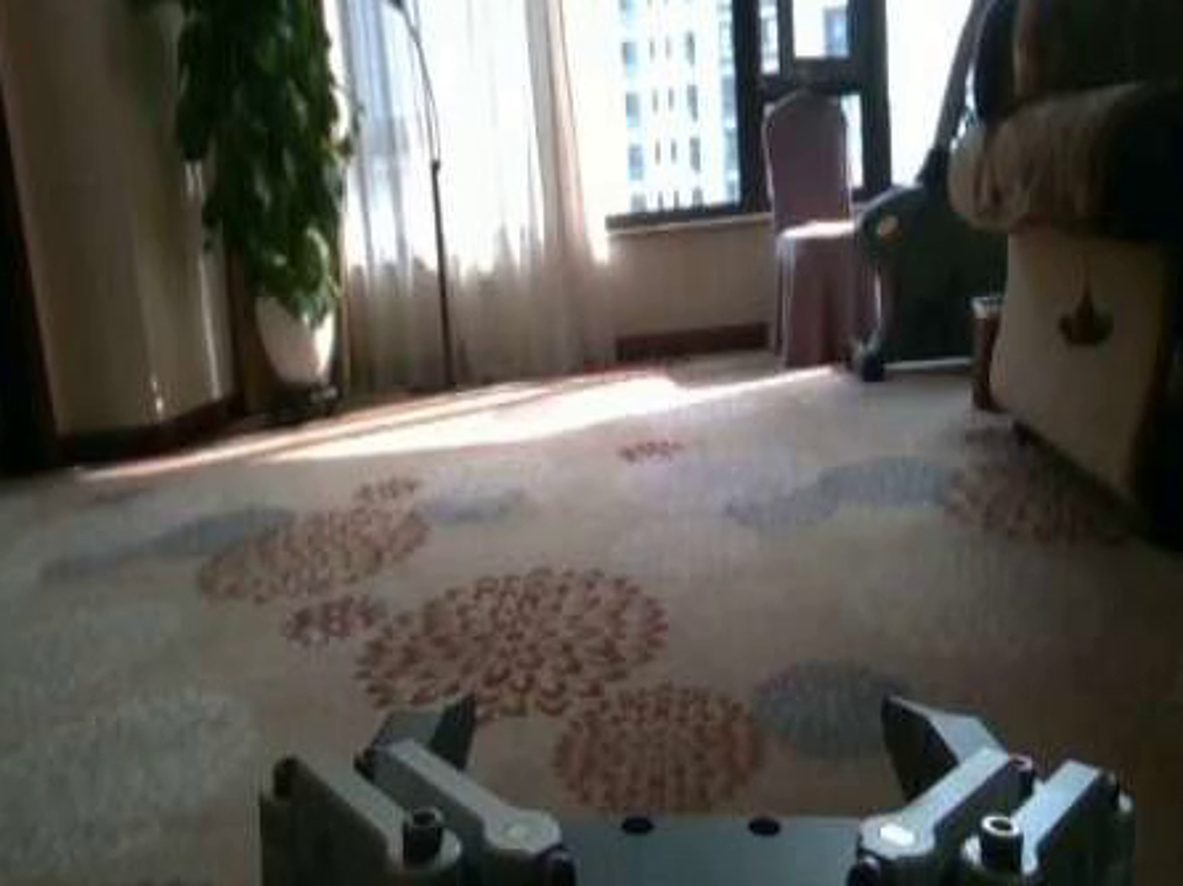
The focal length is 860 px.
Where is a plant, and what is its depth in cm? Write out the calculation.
Position in the image: (258, 91)
Endpoints: (177, 135), (332, 82)
Apparent size = √((332 - 177)² + (135 - 82)²) = 164 px
True size ≈ 62.7 cm
Depth = focal length · true size / apparent size = 860 · 62.7 / 164 = 328.8 cm
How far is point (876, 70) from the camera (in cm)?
410.7
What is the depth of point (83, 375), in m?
3.450
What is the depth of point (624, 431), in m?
2.962
